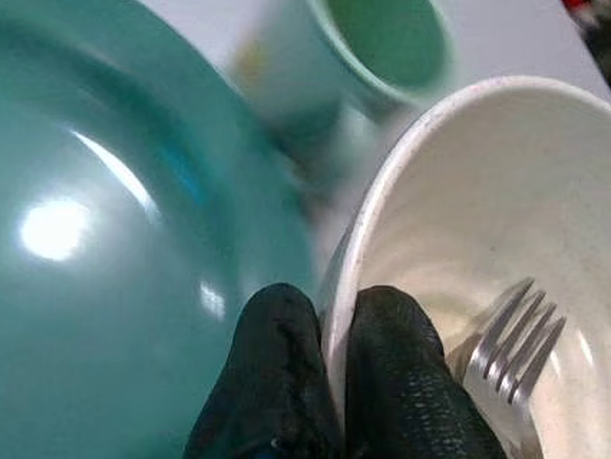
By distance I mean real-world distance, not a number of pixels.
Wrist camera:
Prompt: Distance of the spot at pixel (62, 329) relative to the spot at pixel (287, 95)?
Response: Somewhere around 124 mm.

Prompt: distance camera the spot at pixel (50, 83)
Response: Somewhere near 217 mm.

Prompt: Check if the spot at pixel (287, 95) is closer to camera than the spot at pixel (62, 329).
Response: No

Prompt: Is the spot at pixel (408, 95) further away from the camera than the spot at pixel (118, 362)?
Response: Yes

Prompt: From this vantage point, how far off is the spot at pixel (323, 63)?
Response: I'd estimate 218 mm.

